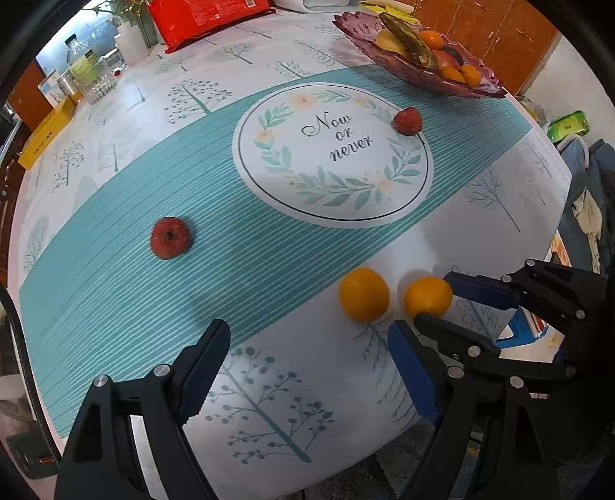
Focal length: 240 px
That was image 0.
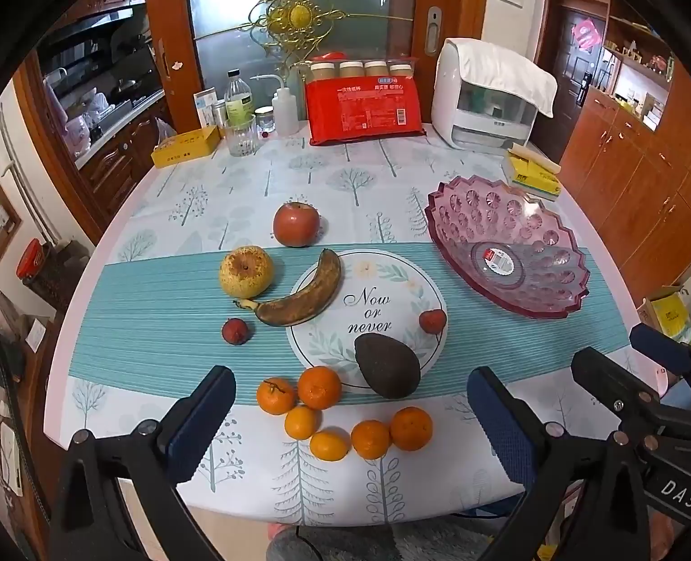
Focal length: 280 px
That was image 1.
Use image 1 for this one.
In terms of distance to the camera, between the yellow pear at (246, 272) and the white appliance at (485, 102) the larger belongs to the white appliance.
